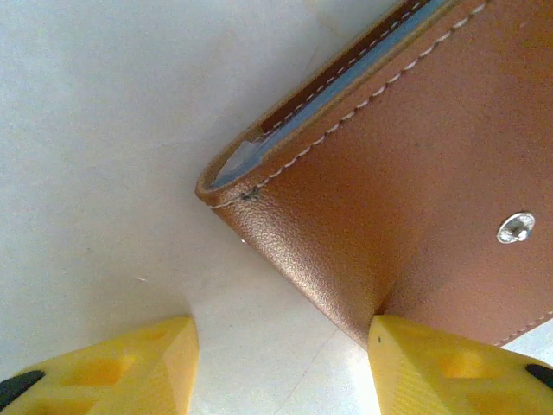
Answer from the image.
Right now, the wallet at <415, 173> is 55 millimeters from the gripper tips.
